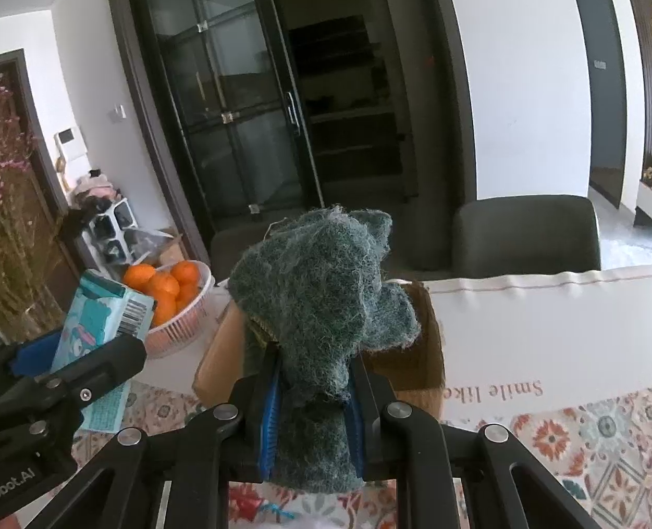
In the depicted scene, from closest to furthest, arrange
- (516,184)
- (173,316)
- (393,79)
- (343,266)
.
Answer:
(343,266) < (173,316) < (516,184) < (393,79)

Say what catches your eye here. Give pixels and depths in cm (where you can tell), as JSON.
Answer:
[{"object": "dark green plush toy", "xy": [320, 303], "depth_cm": 9.4}, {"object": "patterned table", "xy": [618, 434]}]

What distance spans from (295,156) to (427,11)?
95.7cm

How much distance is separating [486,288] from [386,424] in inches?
21.16

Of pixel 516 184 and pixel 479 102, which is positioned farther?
pixel 516 184

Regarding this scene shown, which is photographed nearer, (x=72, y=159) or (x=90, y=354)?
(x=90, y=354)

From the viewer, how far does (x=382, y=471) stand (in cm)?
6.6

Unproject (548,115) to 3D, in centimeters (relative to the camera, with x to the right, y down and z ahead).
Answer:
(93.6, -61.6, 99.5)

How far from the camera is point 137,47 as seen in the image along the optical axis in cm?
119.8

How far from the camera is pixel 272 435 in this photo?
0.262ft

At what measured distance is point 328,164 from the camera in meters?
3.157

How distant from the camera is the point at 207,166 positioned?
1.586 metres

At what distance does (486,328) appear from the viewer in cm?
45.9

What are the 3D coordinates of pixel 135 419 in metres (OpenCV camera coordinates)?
(-0.312, 0.257, 0.417)

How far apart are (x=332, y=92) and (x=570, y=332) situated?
3204 mm

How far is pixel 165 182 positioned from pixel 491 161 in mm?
1610

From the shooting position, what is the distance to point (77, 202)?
143.8 centimetres

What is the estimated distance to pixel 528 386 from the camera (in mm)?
349
